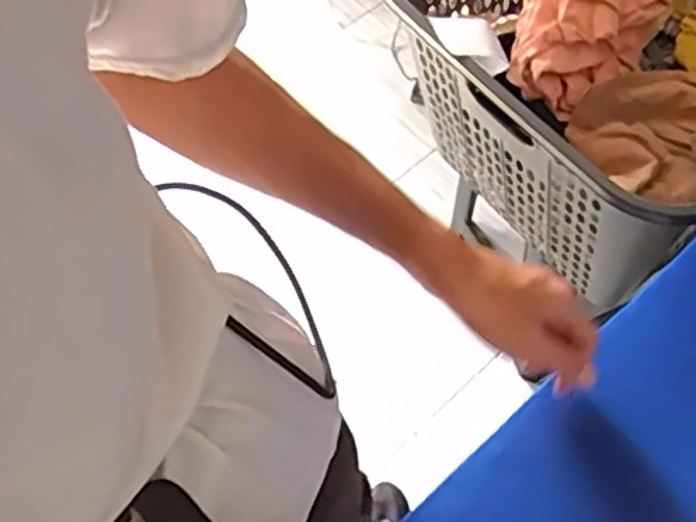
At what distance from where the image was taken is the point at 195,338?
383 mm

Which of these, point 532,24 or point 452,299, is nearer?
point 452,299

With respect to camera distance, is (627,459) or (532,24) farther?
(532,24)

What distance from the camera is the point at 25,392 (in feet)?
0.905

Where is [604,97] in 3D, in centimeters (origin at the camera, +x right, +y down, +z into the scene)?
(29.2, -18.6, 84.9)

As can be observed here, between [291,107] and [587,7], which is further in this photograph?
[587,7]

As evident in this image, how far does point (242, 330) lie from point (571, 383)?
223mm

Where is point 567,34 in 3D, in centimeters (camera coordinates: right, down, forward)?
(24.3, -25.0, 82.2)

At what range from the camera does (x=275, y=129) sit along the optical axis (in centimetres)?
45.6

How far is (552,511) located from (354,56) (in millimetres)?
1425

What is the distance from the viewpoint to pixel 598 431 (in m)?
0.545

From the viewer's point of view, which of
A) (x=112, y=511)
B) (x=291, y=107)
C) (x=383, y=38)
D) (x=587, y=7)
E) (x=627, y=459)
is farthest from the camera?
(x=383, y=38)

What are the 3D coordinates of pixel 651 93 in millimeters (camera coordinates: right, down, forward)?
(344, -189, 835)

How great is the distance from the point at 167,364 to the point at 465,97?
0.509m

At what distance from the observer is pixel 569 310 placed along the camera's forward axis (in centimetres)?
48.4

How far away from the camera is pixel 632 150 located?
0.801 m

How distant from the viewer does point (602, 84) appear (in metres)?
0.849

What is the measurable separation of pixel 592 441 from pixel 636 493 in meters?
0.044

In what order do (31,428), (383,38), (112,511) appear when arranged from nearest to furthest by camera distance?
(31,428) < (112,511) < (383,38)

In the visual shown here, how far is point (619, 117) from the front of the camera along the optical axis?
84.7cm

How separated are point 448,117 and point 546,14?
15.9 centimetres

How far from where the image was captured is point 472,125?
819 millimetres
